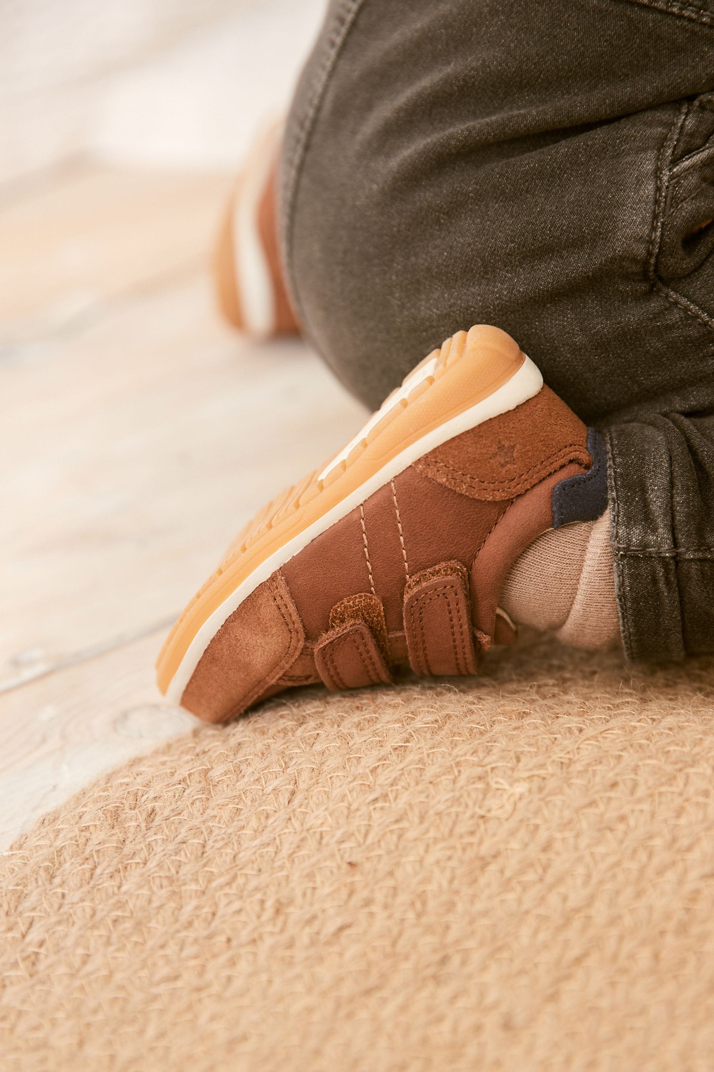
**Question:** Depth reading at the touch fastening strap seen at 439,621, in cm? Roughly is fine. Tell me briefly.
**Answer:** Maybe 35 cm.

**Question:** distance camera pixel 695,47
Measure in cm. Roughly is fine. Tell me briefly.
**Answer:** About 33 cm from the camera.

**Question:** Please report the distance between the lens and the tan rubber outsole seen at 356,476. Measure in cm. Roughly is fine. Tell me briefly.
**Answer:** 35 cm or so.

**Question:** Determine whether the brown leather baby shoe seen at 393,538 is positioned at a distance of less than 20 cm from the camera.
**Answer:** No.

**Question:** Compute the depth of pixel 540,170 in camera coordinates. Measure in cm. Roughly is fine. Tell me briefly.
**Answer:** 35 cm, roughly.

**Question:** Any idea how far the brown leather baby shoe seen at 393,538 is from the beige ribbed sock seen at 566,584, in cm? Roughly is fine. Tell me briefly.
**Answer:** Roughly 5 cm.

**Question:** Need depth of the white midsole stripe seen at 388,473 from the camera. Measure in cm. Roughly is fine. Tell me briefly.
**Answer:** Roughly 34 cm.

